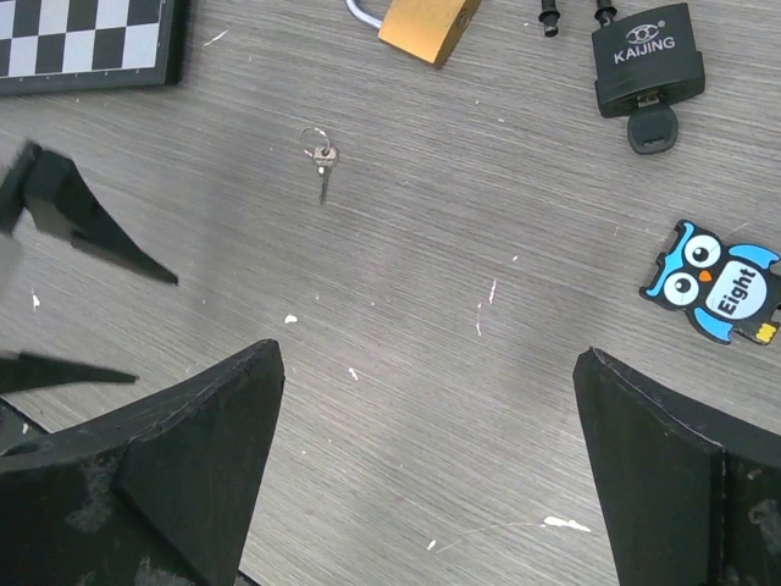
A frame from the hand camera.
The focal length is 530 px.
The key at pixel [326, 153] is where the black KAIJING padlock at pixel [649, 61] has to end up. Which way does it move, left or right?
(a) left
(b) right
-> a
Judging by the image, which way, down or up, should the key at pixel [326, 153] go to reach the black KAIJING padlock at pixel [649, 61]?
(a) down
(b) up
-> b
